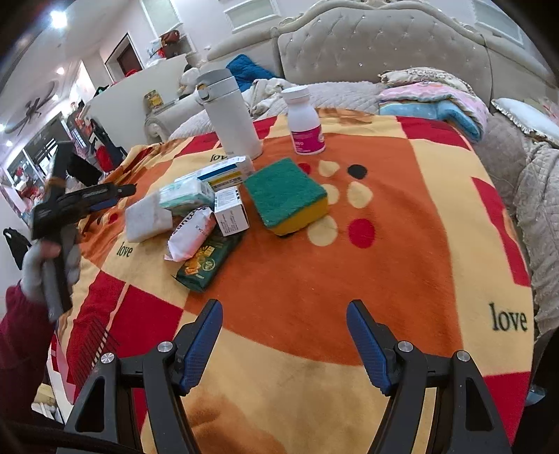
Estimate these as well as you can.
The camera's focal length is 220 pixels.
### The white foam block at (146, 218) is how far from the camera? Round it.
0.27m.

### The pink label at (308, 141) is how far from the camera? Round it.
0.29m.

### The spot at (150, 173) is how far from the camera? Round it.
0.48m.

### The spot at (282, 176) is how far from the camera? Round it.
0.24m.

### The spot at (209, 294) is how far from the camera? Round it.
0.20m.

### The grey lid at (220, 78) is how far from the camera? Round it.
0.24m.

